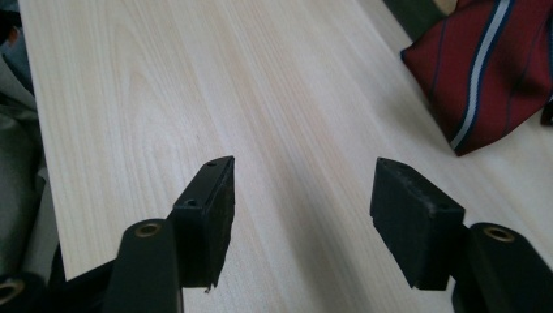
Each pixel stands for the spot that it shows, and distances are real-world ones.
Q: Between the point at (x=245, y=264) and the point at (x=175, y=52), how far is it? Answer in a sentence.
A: The Euclidean distance from the point at (x=175, y=52) to the point at (x=245, y=264) measures 13.7 cm.
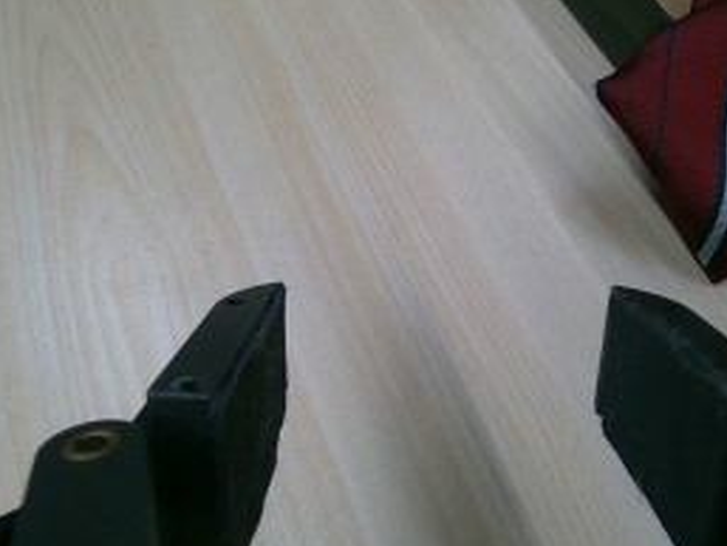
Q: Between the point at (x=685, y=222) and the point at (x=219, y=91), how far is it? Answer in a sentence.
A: The Euclidean distance from the point at (x=219, y=91) to the point at (x=685, y=222) measures 14.4 cm.
